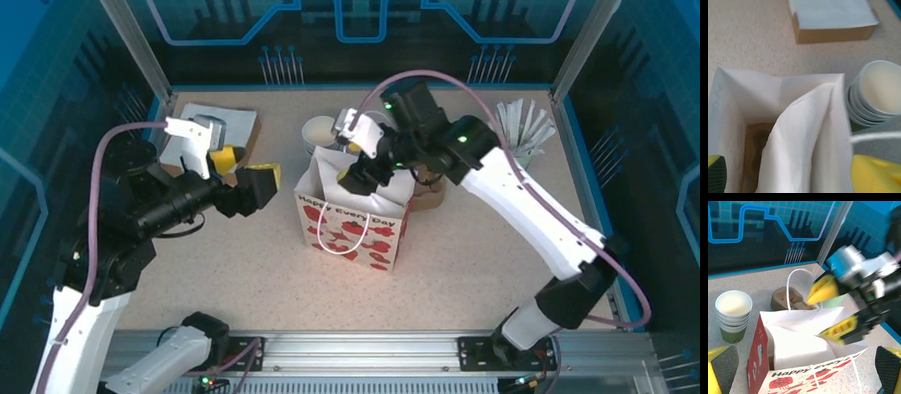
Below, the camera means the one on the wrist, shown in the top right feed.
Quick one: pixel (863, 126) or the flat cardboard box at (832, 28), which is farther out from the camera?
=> the flat cardboard box at (832, 28)
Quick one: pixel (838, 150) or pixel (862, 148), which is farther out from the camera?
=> pixel (862, 148)
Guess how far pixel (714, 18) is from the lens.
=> roughly 49.9cm
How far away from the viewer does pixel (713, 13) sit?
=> roughly 50.6cm
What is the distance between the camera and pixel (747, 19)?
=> roughly 51.5cm
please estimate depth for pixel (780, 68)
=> roughly 47.1cm
